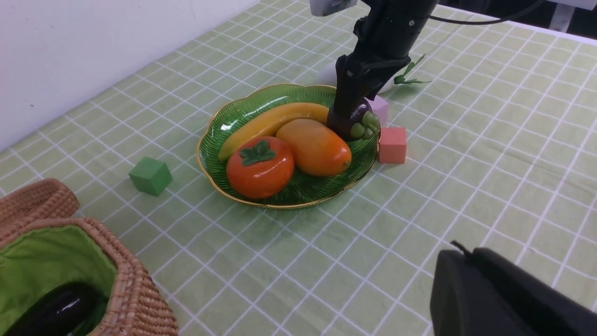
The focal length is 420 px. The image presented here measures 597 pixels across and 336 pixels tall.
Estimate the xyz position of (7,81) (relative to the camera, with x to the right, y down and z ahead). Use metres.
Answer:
(-0.429, -0.133, 0.615)

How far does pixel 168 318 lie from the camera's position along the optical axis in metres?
0.39

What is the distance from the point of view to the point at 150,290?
1.164 ft

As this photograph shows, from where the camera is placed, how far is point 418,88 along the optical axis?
681mm

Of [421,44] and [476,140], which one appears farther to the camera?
[421,44]

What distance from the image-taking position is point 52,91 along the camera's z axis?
675 mm

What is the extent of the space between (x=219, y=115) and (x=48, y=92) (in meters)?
0.29

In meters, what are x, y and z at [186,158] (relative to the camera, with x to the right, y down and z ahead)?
(-0.164, -0.021, 0.600)

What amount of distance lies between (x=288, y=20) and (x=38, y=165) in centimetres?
54.5

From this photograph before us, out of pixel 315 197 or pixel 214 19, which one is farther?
pixel 214 19

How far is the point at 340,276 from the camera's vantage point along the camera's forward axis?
0.45 metres

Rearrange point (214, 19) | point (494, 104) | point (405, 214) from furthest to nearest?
point (214, 19)
point (494, 104)
point (405, 214)

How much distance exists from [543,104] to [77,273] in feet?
2.12

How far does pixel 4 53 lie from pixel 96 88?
15.1 cm

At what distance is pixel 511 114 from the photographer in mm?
617

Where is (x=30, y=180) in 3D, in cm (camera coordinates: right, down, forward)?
(-38.1, 1.0, 59.3)

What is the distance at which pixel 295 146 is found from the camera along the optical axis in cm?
53.0

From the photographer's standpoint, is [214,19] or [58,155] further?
[214,19]

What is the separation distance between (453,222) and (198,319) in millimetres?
300

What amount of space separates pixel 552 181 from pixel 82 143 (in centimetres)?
65.5

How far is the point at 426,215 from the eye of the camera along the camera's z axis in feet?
1.63

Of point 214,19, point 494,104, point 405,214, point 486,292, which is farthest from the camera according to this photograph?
point 214,19

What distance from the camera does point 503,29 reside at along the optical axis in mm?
795
